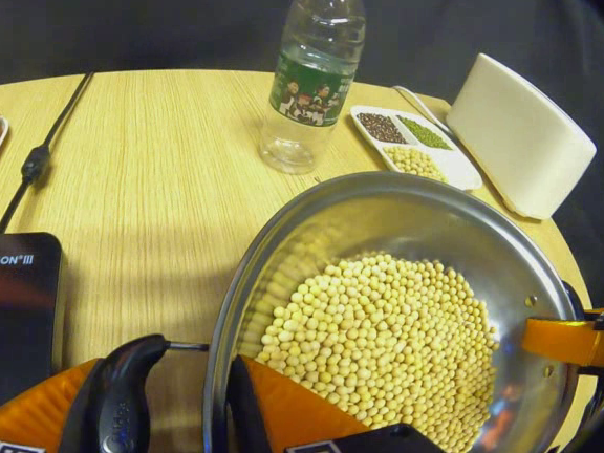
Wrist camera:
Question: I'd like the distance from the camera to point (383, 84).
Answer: 629 millimeters.

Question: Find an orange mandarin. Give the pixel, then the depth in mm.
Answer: No orange mandarin in view, so I can't say.

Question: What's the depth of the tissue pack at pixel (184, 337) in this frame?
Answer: This image doesn't seem to have a tissue pack in it.

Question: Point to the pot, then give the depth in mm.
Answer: (395, 332), 218 millimeters

